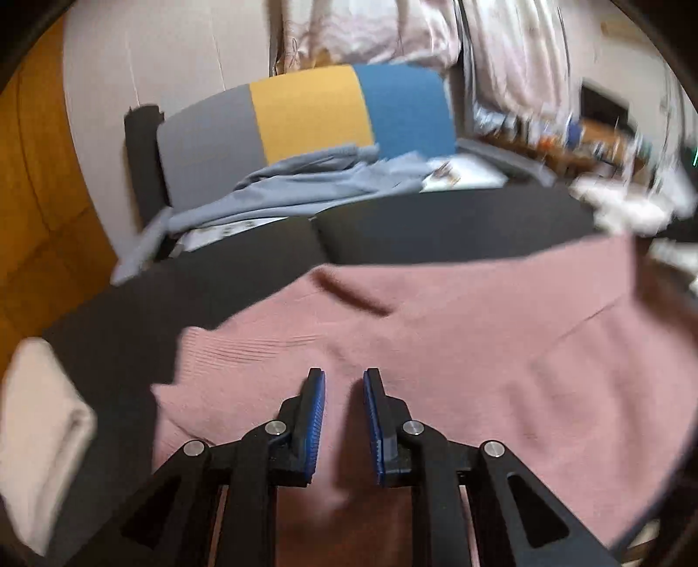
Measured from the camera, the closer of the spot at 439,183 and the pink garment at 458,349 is the pink garment at 458,349.
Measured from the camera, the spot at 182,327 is 10.2 inches away.
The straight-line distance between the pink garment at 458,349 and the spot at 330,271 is 4.8 inches.
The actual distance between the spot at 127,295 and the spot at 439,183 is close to 32.2 inches.
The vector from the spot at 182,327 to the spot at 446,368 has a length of 10.3 inches.
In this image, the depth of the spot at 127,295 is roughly 13.5 inches.
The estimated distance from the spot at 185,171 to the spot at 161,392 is 35.1 inches.
